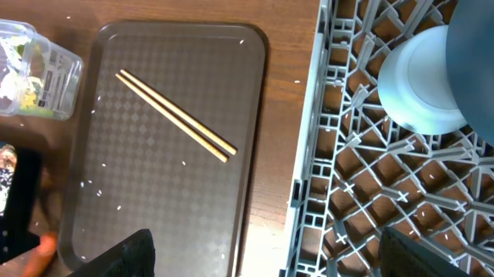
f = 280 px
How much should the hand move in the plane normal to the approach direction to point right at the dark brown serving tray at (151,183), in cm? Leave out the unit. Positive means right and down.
-18.4, 15.1
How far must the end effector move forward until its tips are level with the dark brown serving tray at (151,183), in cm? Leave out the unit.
29.3
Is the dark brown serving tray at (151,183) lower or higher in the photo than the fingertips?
higher
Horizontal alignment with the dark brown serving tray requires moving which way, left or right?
left
